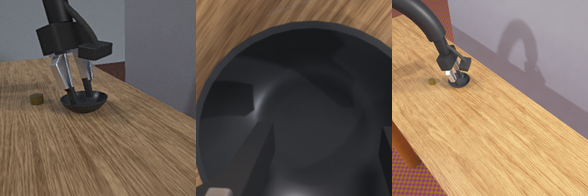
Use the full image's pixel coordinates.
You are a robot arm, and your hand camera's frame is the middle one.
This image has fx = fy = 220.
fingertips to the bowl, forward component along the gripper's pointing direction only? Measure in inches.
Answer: Still 0.8 in.
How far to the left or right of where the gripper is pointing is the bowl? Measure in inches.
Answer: About 0.3 in left, I think.
